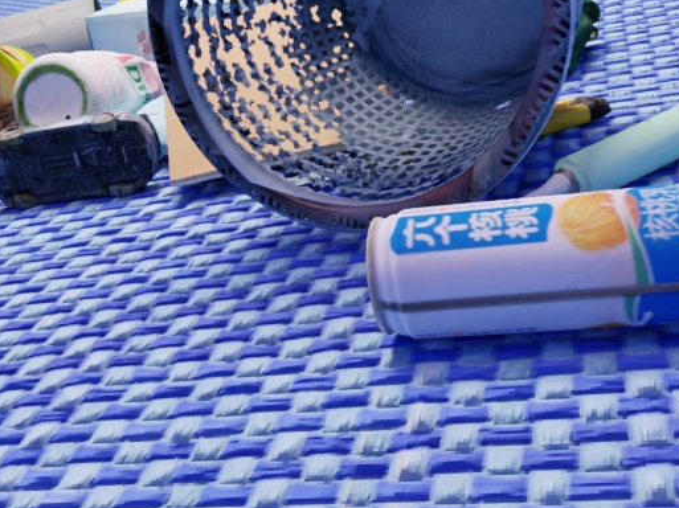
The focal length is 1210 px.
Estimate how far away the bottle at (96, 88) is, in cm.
92.9
